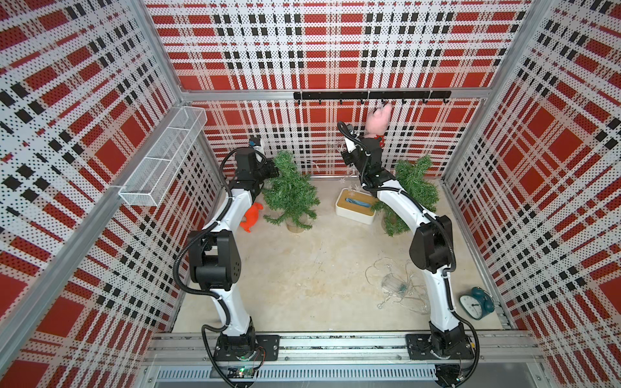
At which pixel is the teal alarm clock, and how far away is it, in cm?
(477, 304), 77.0 cm
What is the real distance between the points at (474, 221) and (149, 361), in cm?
131.8
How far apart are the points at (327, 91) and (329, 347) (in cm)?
91.6
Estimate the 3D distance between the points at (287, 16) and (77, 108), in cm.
61.2
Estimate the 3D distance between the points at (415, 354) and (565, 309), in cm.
43.3
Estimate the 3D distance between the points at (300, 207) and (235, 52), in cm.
57.8
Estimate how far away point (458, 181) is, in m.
1.185
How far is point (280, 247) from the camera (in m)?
0.988
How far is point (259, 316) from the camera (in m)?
0.831
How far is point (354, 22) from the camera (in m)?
0.753
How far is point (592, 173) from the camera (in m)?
0.590
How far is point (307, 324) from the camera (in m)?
0.800
